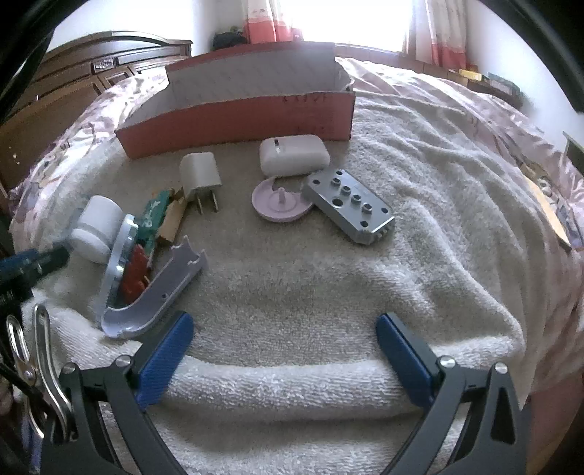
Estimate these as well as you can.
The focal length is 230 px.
1. Quick one: depth of the point at x=276, y=60?
about 23.0 cm
2. Depth to the point at x=246, y=61, please.
about 23.3 cm
3. Roughly how far is the point at x=276, y=60 from the point at x=246, y=61 in the actual scene?
about 4.3 cm
4. Looking at this photo, what's the depth of the point at x=124, y=102?
about 45.7 cm
5. Which is nearer in depth, the point at x=388, y=392 or the point at x=136, y=96?
the point at x=388, y=392
6. Of the two, the point at x=416, y=379 and the point at x=184, y=118, which one is farther back?
the point at x=184, y=118
7. What distance separates the point at x=184, y=118 from the point at x=388, y=392?
about 26.4 cm
